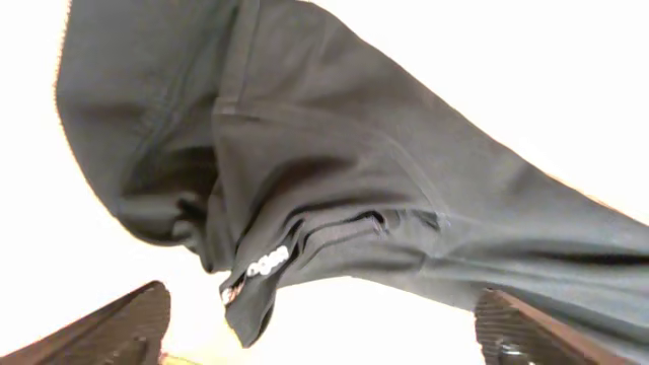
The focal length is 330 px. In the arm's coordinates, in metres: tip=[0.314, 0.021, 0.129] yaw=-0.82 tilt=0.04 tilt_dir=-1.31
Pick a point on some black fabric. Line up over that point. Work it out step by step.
Black fabric: at (328, 143)
Spot straight below the gripper: (318, 148)
Error right in the image: about 0.006 m
Error up in the image: about 0.002 m
Image right, in the arm's axes = (cos(yaw), sin(yaw)) = (cos(-0.82), sin(-0.82)) = (0.682, -0.731)
Image up, in the arm's axes = (-sin(yaw), cos(yaw)) = (0.731, 0.682)
Move = error right * image right + error up * image up = 0.006 * (0.682, -0.731) + 0.002 * (0.731, 0.682) = (0.006, -0.003) m
New position = tip + move = (0.314, 0.021) + (0.006, -0.003) = (0.320, 0.018) m
Length of the move = sqrt(0.006^2 + (-0.003)^2) = 0.007 m
Lined up before the move (within 0.02 m)? 0.007 < 0.02, so yes
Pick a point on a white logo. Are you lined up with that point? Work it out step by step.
White logo: at (276, 258)
Spot straight below the gripper: (318, 148)
Error right in the image: about -0.027 m
Error up in the image: about -0.064 m
Image right, in the arm's axes = (cos(yaw), sin(yaw)) = (cos(-0.82), sin(-0.82)) = (0.682, -0.731)
Image up, in the arm's axes = (-sin(yaw), cos(yaw)) = (0.731, 0.682)
Move = error right * image right + error up * image up = -0.027 * (0.682, -0.731) + (-0.064) * (0.731, 0.682) = (-0.065, -0.024) m
New position = tip + move = (0.314, 0.021) + (-0.065, -0.024) = (0.249, -0.003) m
Length of the move = sqrt((-0.065)^2 + (-0.024)^2) = 0.069 m
Lined up (within 0.02 m)? 0.069 >= 0.02, so no
